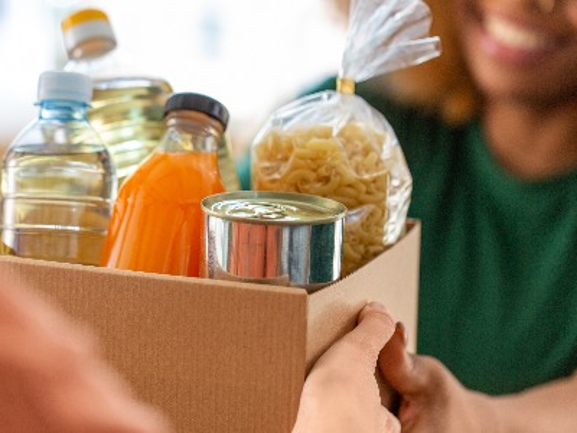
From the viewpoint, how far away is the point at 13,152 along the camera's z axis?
0.80m

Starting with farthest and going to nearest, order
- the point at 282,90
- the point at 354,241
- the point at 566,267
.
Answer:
the point at 282,90
the point at 566,267
the point at 354,241

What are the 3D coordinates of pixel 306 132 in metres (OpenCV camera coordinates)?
(0.02, -0.07, 0.80)

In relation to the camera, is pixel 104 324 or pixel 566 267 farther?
pixel 566 267

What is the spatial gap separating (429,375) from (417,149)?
26.2 inches

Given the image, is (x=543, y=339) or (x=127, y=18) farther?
(x=127, y=18)

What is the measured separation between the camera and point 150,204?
71 cm

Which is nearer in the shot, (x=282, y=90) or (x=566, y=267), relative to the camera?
(x=566, y=267)

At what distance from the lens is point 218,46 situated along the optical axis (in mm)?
2717

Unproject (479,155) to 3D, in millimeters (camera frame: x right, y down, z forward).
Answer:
(291, -94, 1415)

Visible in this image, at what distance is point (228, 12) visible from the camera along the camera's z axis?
2699 mm

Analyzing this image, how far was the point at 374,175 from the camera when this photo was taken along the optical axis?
0.79 metres

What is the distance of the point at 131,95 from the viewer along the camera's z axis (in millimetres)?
876

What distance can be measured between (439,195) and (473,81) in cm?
18

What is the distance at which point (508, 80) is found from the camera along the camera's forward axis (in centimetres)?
135

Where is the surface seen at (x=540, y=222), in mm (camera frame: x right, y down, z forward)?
(372, 10, 1379)

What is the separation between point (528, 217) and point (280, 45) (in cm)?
142

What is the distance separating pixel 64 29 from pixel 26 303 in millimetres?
615

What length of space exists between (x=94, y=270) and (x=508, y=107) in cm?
89

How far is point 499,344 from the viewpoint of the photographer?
54.8 inches

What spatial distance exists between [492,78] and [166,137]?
754mm

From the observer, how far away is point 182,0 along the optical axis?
2.71 m

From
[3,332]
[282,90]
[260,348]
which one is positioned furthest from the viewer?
[282,90]
